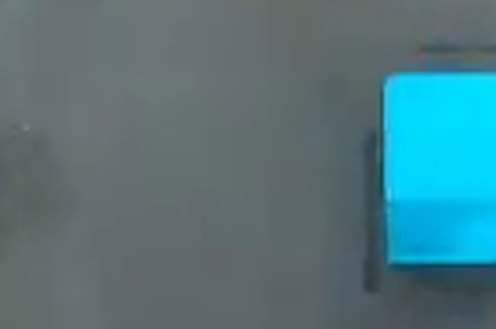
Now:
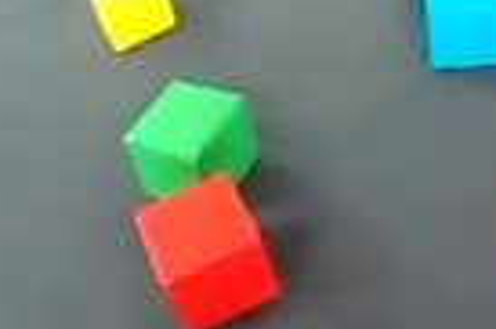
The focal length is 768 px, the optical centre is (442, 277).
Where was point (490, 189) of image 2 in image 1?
out of view
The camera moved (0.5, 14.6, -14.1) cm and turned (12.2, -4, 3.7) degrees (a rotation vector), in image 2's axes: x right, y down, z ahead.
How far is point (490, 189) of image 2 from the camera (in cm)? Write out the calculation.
Match in image 1: out of view, so can't triangulate
Depth ≈ 24.9 cm
